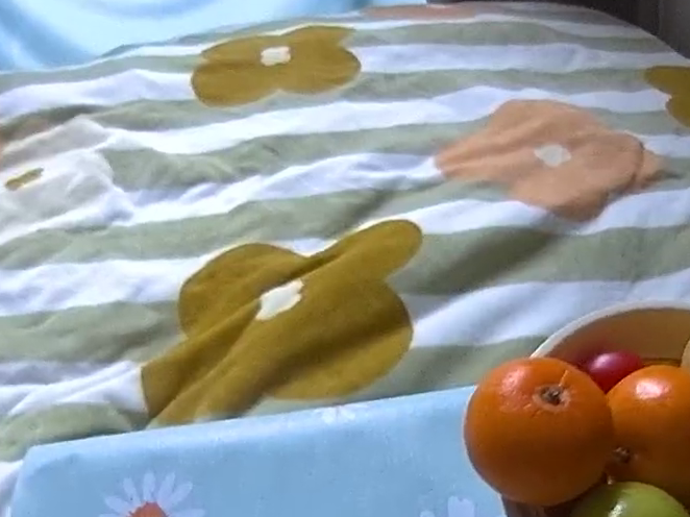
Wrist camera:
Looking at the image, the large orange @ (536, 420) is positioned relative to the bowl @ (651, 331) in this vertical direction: down.
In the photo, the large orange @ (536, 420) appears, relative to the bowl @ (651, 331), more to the left.
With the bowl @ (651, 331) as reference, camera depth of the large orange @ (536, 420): closer.
